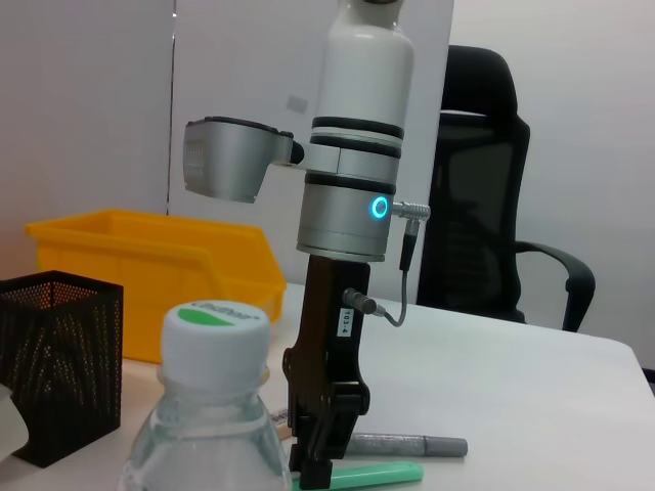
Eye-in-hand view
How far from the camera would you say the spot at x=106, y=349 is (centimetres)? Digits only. 43.9
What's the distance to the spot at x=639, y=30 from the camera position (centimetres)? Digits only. 224.4
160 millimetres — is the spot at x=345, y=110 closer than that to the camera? no
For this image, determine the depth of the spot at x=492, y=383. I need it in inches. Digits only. 24.1
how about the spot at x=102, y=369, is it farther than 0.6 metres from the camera no
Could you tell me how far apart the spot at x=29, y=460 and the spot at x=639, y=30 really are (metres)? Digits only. 2.444
